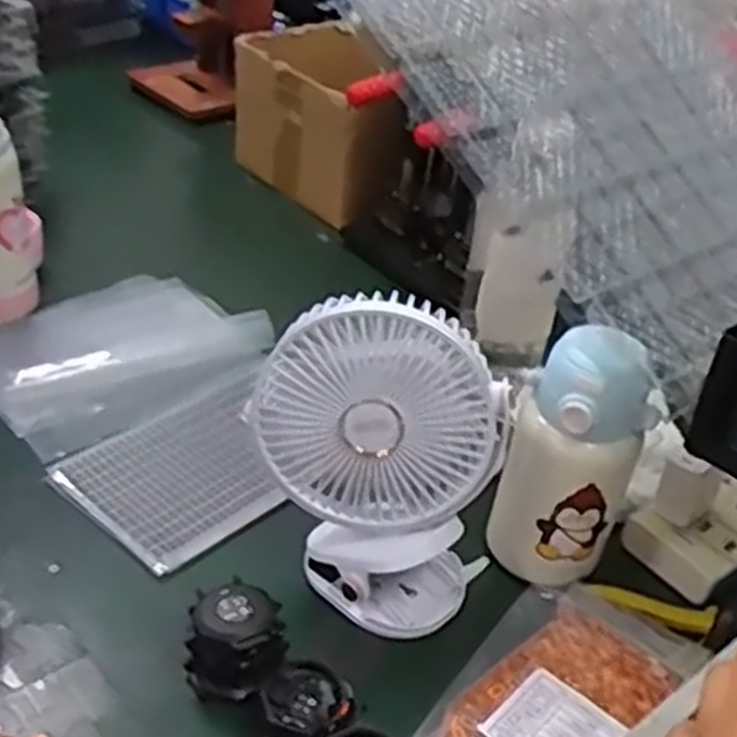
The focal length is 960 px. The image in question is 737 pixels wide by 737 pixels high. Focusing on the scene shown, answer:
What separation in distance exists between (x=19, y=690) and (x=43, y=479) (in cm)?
17.5

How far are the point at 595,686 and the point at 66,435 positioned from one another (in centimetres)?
42.6

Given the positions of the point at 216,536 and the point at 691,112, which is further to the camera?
the point at 691,112

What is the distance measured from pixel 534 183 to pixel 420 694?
1.111ft

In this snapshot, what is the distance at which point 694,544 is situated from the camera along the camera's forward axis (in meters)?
0.68

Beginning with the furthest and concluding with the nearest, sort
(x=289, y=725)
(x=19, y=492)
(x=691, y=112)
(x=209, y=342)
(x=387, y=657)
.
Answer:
(x=209, y=342), (x=691, y=112), (x=19, y=492), (x=387, y=657), (x=289, y=725)

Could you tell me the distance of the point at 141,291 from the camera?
0.91 m

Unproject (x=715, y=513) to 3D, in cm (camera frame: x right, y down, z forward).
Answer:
(25.9, 10.9, 71.0)

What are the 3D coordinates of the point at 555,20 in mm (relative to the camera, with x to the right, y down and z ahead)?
(140, -259, 741)

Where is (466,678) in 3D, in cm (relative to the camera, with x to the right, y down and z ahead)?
(6.2, 19.5, 59.1)

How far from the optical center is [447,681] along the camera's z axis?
589 millimetres

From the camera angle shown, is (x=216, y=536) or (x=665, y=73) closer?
(x=216, y=536)

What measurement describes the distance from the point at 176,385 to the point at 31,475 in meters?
0.14

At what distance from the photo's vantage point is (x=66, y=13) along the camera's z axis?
141.9 centimetres

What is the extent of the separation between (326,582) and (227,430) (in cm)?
17.6

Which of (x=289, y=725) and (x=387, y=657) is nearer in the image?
(x=289, y=725)

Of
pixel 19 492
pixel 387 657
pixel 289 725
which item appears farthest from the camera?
pixel 19 492

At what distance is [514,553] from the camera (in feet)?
2.17

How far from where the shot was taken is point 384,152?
0.99 m

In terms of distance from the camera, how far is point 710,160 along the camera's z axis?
73.6cm

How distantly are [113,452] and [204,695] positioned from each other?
23.1cm

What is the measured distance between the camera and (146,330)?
861mm

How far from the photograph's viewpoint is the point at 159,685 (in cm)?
56.1
